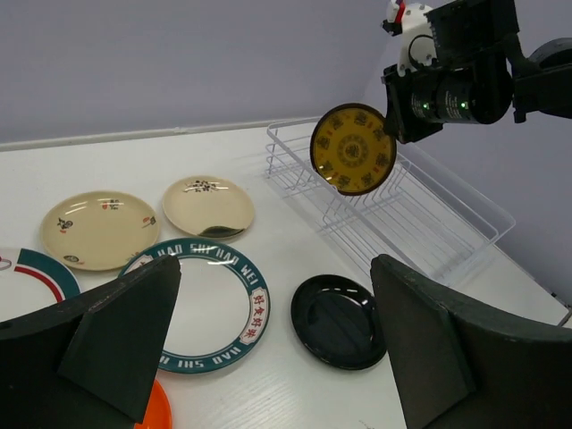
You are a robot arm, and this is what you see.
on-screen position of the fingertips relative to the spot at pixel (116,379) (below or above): Above.
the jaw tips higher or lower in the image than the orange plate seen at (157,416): Higher.
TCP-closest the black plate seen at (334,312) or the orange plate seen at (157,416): The orange plate.
